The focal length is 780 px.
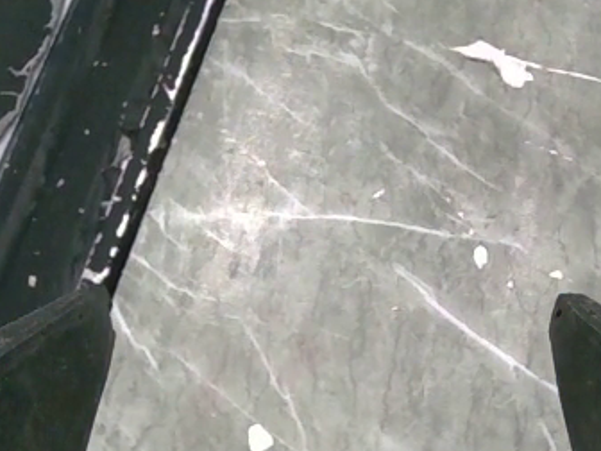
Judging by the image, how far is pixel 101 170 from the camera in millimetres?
327

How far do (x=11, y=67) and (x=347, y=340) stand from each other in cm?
18.8

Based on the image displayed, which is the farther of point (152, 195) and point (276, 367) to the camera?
point (152, 195)

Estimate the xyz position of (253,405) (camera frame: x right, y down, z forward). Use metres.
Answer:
(-0.017, 0.066, 0.290)

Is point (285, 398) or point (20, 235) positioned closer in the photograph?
point (285, 398)

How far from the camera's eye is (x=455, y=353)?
0.930ft

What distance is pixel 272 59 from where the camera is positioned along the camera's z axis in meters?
0.331

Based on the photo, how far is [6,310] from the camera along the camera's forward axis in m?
0.314

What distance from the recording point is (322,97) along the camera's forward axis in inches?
12.68

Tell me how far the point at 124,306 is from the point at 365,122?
0.395ft

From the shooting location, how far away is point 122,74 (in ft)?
1.111

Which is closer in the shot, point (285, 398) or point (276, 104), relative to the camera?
point (285, 398)

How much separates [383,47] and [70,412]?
0.230m

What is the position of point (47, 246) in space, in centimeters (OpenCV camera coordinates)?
(-10.1, 0.8, 32.0)

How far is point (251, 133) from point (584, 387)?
0.719ft

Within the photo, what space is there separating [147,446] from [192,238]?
8.0 cm

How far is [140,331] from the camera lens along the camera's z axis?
0.304 meters

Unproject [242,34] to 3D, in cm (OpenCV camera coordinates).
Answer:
(-2.5, -8.2, 33.7)

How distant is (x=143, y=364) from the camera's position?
30.0 centimetres

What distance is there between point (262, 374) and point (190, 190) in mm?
81

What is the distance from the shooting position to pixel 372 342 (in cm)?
28.9
